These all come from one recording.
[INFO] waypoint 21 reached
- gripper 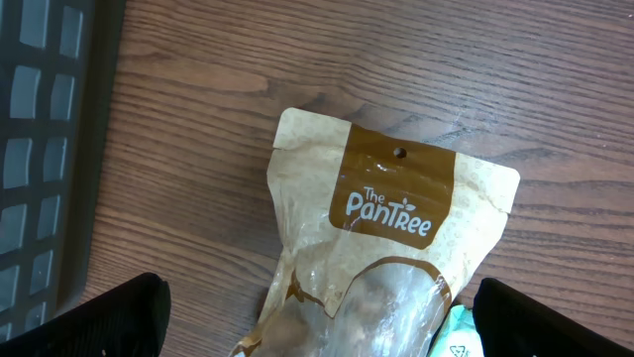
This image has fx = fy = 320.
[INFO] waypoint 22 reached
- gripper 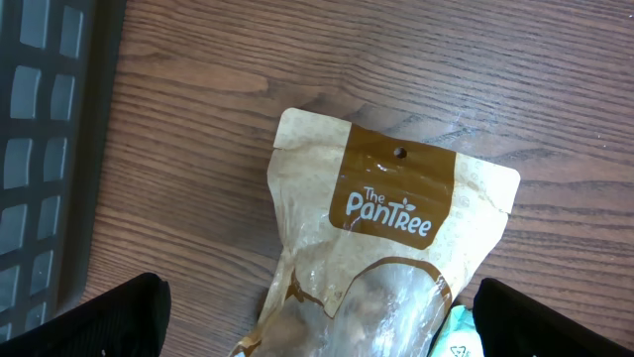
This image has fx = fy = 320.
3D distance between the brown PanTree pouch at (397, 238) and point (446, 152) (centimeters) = 6
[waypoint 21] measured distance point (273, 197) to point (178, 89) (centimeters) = 11
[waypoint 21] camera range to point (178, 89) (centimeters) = 23
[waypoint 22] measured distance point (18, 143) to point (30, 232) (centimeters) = 5
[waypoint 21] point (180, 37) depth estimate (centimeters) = 22
